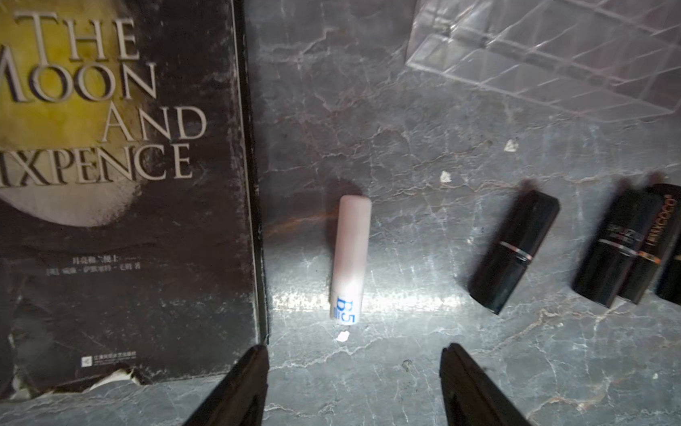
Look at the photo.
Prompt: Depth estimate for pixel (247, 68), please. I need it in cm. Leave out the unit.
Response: 14.8

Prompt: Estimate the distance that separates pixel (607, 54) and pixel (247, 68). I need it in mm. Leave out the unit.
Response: 227

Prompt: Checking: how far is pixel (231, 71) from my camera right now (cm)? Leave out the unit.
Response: 13.0

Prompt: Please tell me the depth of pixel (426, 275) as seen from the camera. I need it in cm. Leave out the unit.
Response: 17.7

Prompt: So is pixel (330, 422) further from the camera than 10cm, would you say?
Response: Yes

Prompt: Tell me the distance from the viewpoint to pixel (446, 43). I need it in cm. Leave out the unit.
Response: 15.6

